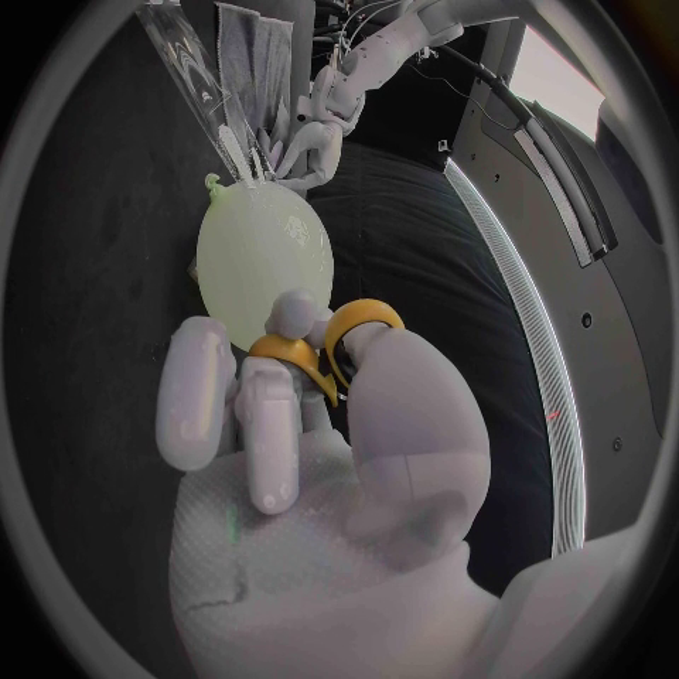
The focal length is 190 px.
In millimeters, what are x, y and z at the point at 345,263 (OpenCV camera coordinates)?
(63, -322, 996)

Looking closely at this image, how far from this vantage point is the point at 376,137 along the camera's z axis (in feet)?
6.32

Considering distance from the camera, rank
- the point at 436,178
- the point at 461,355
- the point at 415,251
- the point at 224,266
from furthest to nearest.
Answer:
the point at 436,178 > the point at 415,251 > the point at 461,355 > the point at 224,266

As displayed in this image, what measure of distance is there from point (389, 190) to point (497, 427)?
1665 mm

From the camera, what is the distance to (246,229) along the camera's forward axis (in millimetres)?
144

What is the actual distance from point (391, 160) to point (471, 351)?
203.8 centimetres

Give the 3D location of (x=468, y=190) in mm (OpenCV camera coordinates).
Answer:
(1593, -1407, 1663)

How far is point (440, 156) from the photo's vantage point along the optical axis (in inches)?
78.06

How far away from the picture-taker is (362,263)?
1018 mm

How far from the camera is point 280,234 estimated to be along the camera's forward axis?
15.4 cm

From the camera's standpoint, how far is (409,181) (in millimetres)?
1678

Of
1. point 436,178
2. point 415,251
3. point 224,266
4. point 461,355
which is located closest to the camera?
point 224,266

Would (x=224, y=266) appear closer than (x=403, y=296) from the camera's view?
Yes

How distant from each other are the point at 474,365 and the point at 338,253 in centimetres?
90.8

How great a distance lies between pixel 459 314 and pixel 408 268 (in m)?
0.39

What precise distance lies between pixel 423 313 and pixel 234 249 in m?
0.99

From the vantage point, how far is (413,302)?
0.98m

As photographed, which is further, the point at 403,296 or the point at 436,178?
the point at 436,178

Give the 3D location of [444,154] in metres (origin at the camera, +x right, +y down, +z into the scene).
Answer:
(1.566, -2.086, 1.951)

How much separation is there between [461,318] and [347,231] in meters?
0.82

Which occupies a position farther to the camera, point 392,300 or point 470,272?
point 470,272

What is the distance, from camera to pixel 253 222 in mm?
144

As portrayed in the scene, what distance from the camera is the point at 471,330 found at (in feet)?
3.22
